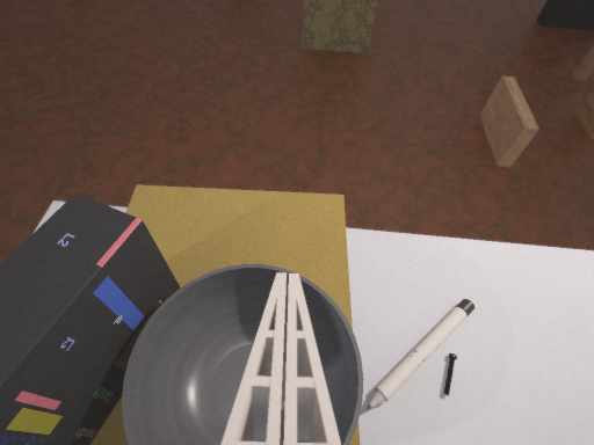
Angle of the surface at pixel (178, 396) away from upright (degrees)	44 degrees
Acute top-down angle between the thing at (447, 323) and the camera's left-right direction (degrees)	40 degrees
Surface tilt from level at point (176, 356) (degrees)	52 degrees
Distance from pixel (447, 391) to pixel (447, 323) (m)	0.05 meters
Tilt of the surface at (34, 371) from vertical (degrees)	0 degrees
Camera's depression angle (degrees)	55 degrees
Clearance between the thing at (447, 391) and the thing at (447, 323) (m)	0.01 meters
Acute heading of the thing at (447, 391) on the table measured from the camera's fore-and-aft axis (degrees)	20 degrees
